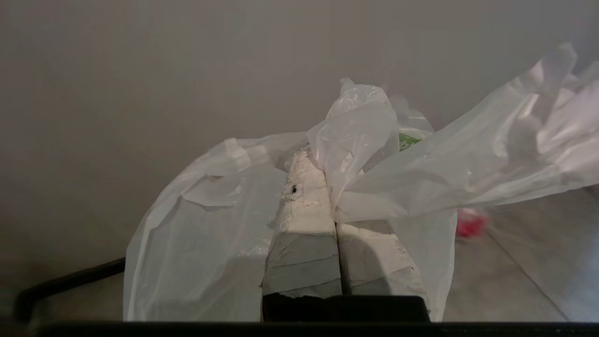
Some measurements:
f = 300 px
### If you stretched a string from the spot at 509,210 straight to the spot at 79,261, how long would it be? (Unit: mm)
1214 millimetres

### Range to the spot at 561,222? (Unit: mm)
837 millimetres

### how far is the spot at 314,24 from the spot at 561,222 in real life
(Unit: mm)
876 millimetres

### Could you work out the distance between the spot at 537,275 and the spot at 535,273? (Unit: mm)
7 millimetres

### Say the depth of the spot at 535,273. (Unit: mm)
742 millimetres

